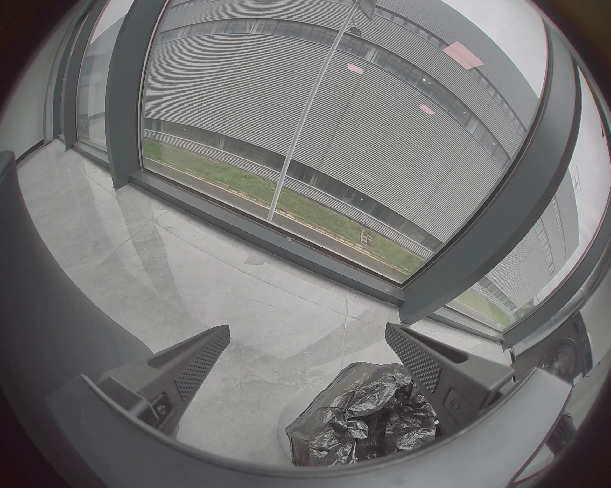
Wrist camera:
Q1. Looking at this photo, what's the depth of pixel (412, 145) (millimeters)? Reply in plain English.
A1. Roughly 372 mm from the viewpoint.

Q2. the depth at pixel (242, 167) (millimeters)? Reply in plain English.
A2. 512 mm or so.

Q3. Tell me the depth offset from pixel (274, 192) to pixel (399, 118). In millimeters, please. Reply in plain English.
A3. That's about -210 mm.

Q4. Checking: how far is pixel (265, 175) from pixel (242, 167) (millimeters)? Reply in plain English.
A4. Around 91 mm, point to point.

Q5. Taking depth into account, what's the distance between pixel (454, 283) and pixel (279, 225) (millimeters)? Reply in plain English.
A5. About 645 mm.

